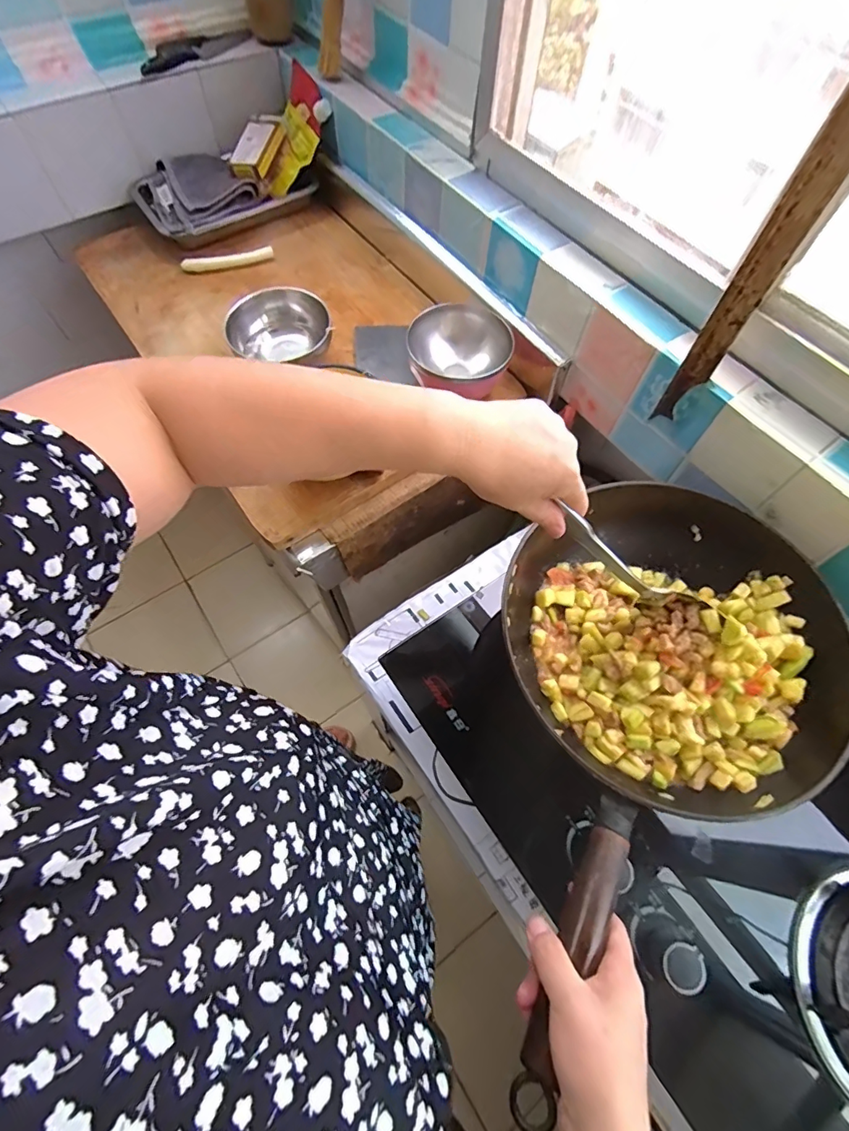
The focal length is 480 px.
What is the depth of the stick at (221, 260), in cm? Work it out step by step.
Edge pixels: (180, 268), (274, 254)
True size ≈ 16.0 cm
Size in the image = √((274 − 180)² + (268 − 254)²) = 95 px
Depth = focal length × true size / size in the image = 480 × 16.0 / 95 = 80.8 cm
